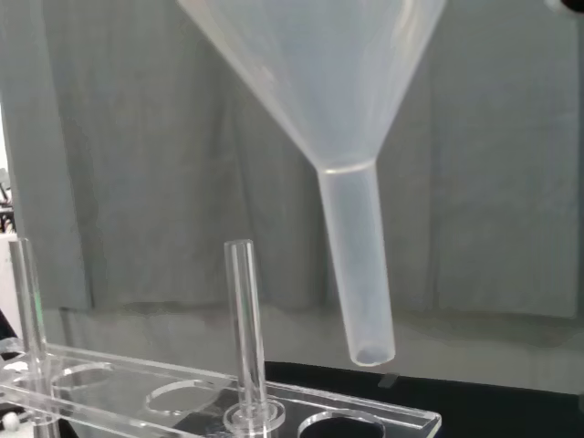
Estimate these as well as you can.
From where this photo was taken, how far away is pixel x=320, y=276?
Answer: about 1.32m
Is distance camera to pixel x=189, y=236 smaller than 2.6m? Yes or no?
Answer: yes
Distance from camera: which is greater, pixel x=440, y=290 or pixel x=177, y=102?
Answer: pixel x=177, y=102
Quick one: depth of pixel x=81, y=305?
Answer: about 1.62m
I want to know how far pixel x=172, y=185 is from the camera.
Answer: about 1.42m
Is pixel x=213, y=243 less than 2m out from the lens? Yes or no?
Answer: yes
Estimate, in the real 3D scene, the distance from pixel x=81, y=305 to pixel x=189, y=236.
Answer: about 0.44m
